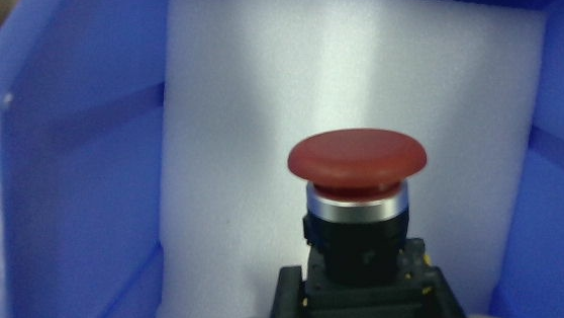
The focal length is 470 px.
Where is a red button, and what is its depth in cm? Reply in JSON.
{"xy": [349, 163], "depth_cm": 12.9}
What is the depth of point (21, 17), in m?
0.128
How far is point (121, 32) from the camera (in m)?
0.169
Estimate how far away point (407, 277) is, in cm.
14.2
